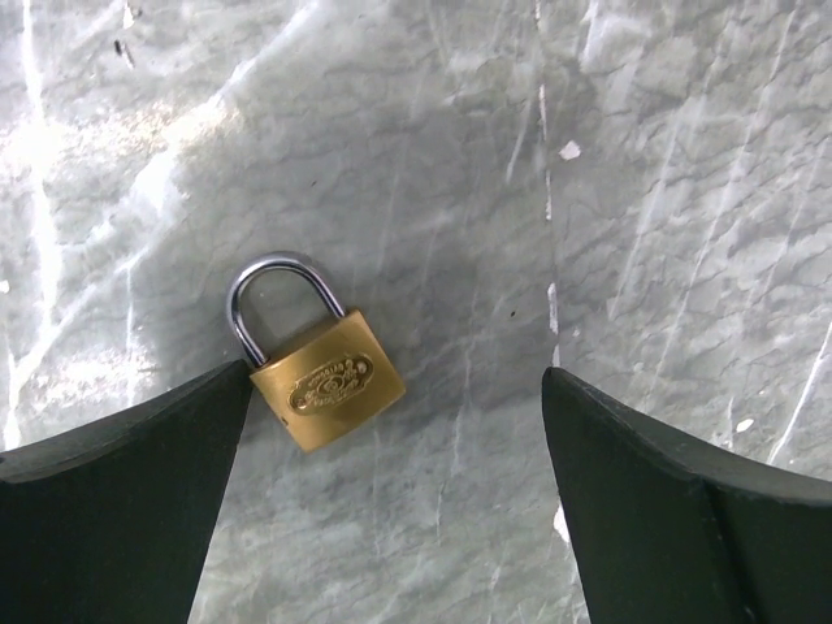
Counting pixel rows from the top of the image, which of the silver shackle or the brass padlock has the lower row index?
a. the brass padlock
b. the silver shackle
b. the silver shackle
Reading the image line by line, starting at the top like a page of text, which of the brass padlock or the silver shackle comes later?
a. the brass padlock
b. the silver shackle
a. the brass padlock
If you read the photo like a line of Hebrew text, does the silver shackle come after or before the middle?
a. after
b. before
a. after
